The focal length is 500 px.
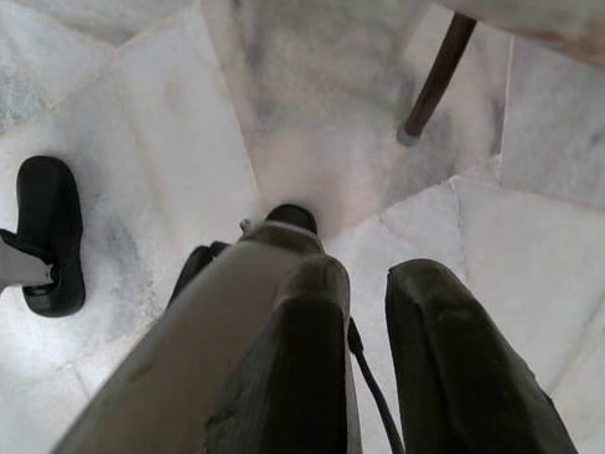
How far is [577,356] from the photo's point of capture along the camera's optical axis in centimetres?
66.3

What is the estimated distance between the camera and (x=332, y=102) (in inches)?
24.46

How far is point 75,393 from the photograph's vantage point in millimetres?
690

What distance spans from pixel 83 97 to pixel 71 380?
14.73 inches

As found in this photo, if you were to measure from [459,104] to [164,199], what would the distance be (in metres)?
0.39

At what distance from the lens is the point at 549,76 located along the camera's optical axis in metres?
0.61

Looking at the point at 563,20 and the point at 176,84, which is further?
the point at 176,84

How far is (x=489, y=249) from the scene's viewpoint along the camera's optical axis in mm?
641

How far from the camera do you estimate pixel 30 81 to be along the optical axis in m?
0.63

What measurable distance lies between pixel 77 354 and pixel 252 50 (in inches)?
18.09

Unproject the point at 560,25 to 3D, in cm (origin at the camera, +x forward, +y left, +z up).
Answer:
(29.0, -15.2, 11.8)

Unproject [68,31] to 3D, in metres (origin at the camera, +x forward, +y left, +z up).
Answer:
(0.623, 0.280, 0.234)

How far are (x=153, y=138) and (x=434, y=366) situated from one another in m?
0.62

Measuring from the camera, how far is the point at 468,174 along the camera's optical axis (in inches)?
24.69

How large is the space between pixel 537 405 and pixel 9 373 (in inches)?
30.75

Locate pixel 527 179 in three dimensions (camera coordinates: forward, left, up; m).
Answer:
(0.626, -0.287, 0.061)

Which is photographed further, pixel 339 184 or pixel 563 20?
pixel 339 184

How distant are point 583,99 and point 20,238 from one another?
715 millimetres

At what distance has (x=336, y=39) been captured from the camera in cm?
61.1

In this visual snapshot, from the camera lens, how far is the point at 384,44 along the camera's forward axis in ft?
2.00

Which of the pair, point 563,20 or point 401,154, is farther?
point 401,154
